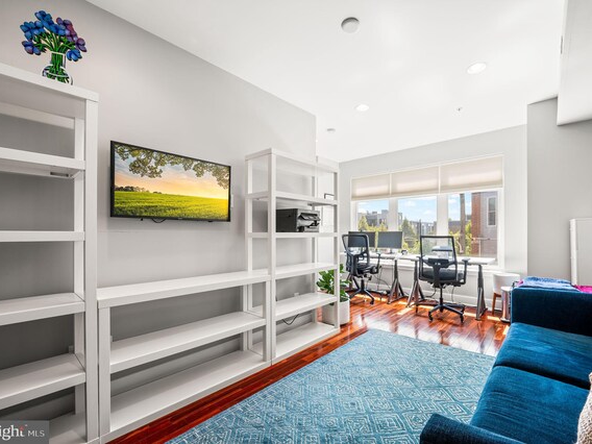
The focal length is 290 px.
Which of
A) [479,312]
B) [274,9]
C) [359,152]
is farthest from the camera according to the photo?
[359,152]

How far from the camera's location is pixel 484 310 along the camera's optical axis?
386 centimetres

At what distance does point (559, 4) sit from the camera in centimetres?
184

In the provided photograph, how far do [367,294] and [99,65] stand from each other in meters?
4.50

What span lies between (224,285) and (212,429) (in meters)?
0.91

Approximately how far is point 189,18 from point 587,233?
4.15 m

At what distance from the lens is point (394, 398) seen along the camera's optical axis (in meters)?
1.99

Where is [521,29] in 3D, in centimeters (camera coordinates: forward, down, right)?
(210, -146, 172)

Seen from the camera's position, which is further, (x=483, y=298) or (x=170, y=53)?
(x=483, y=298)

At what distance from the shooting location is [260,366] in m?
2.45

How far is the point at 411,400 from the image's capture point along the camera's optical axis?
1963 mm

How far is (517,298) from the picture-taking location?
6.64ft

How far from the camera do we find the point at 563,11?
1.84 m

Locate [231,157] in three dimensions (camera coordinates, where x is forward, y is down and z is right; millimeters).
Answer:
(2846, -624, -615)

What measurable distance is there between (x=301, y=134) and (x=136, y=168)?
2031 millimetres

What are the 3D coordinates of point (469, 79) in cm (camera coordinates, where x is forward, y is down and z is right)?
(282, -144, 176)

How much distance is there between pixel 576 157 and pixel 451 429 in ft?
12.9

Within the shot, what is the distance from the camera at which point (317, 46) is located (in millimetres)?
2398

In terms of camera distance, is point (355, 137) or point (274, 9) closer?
point (274, 9)

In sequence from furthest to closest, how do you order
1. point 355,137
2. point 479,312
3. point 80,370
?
1. point 355,137
2. point 479,312
3. point 80,370

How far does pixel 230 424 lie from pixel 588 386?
1.86m

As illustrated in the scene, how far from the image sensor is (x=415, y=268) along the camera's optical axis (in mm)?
4341
